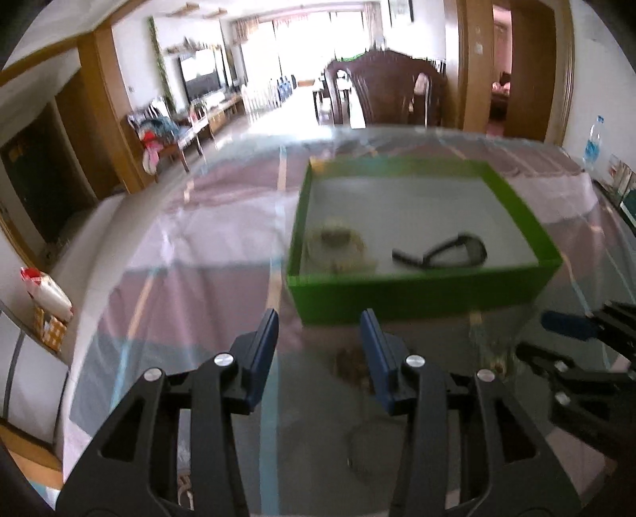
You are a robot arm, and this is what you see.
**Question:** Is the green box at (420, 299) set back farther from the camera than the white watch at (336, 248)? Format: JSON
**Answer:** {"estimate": false}

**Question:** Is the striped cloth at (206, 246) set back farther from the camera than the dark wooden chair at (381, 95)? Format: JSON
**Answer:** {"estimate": false}

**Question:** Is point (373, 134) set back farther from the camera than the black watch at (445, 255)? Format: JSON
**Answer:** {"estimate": true}

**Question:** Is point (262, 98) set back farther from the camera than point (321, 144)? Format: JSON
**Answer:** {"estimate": true}

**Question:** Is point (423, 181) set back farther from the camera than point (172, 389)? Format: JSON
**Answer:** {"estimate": true}

